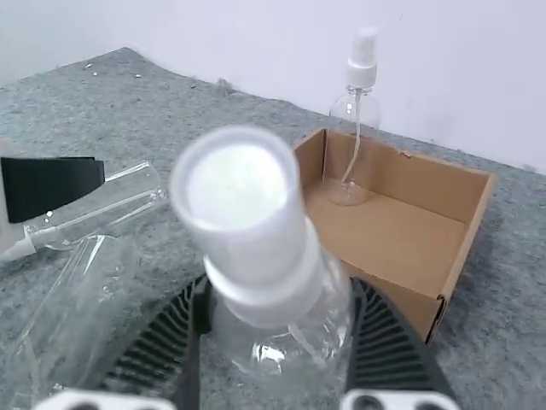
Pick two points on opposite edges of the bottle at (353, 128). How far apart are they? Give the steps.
Actual size ≈ 14.5 cm
Edges: (352, 205), (356, 34)
Apparent size = √((356 − 352)² + (205 − 34)²) = 171 px
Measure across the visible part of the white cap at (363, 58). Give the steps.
Actual size ≈ 1.9 cm
Edges: (349, 58), (375, 58)
Apparent size = 375 − 349 = 26 px
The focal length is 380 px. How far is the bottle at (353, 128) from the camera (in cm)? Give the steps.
Depth = focal length × actual size / apparent size = 380 × 14.5 / 171 = 32.2 cm
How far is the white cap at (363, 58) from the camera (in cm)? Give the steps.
Depth = focal length × actual size / apparent size = 380 × 1.9 / 26 = 27.8 cm
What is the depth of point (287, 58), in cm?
52.3
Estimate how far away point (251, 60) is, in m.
0.56
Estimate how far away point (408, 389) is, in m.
0.08
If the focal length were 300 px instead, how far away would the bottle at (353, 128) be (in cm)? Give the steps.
Depth = focal length × actual size / apparent size = 300 × 14.5 / 171 = 25.4 cm
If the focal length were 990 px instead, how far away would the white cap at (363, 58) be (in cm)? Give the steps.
Depth = focal length × actual size / apparent size = 990 × 1.9 / 26 = 72.3 cm
